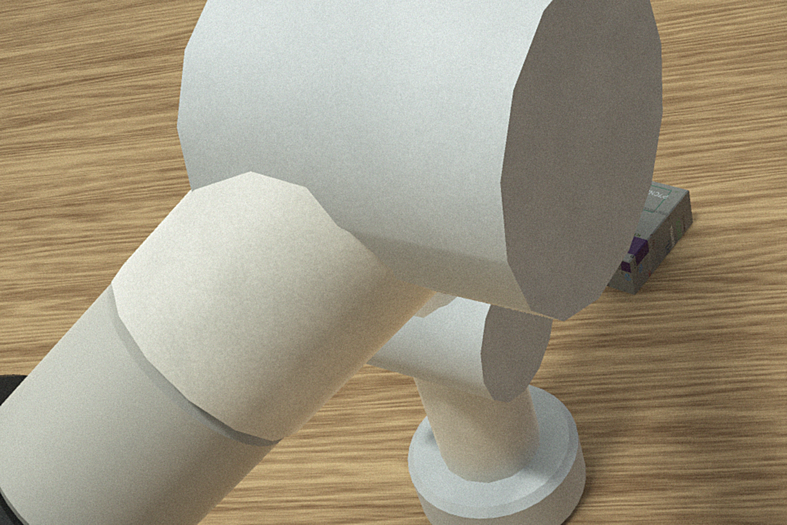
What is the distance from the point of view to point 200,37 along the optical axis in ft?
0.787

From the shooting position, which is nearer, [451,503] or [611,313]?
[451,503]

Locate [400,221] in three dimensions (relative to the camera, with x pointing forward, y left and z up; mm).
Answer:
(220, -1, 8)

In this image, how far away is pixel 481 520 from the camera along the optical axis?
0.600m

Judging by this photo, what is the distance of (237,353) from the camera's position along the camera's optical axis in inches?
9.37

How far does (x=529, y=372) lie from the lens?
56.5 cm

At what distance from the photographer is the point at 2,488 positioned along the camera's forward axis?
255 millimetres

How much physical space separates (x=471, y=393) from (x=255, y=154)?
0.328 meters

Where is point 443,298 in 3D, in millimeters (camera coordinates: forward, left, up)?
(527, -22, -16)

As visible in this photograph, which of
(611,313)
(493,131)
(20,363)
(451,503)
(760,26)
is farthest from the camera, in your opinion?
(760,26)

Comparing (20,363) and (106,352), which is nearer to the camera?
(106,352)

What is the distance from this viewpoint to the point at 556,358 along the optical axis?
0.709 metres

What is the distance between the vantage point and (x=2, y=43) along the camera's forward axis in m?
1.225

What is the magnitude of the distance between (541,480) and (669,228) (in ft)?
0.699

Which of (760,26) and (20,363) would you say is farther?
(760,26)

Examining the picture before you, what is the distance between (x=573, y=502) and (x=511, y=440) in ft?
0.182

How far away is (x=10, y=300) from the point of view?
891 millimetres

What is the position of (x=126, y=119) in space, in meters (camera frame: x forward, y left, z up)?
(1.047, 0.232, 0.124)

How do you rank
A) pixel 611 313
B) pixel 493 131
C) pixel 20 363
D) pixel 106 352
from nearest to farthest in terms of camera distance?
pixel 493 131
pixel 106 352
pixel 611 313
pixel 20 363

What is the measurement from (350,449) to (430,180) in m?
0.502

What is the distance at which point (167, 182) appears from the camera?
95.6 centimetres

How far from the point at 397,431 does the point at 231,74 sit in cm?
48.4

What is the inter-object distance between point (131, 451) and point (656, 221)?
1.756 ft
